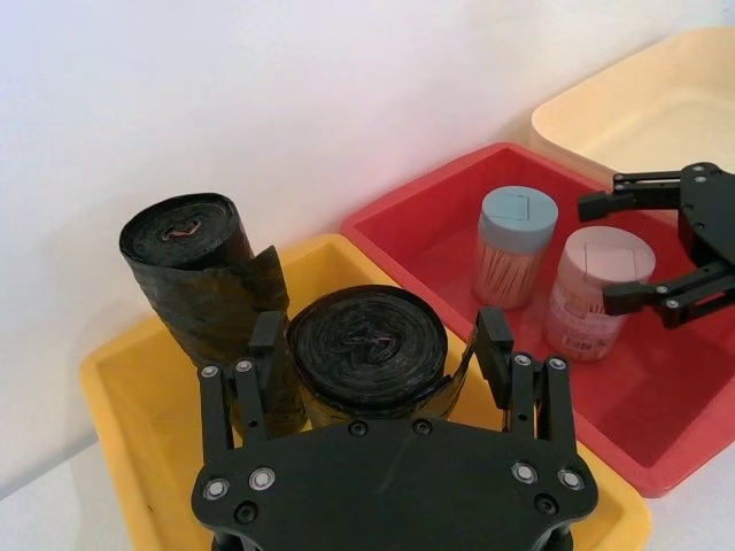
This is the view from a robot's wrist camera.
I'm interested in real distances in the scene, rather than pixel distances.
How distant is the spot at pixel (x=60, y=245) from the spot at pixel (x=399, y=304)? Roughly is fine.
178 millimeters
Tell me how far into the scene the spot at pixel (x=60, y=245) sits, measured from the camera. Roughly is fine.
218 millimeters
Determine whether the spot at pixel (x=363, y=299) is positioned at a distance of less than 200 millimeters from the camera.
yep
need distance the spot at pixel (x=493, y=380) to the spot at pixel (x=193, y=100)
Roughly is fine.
195 millimeters
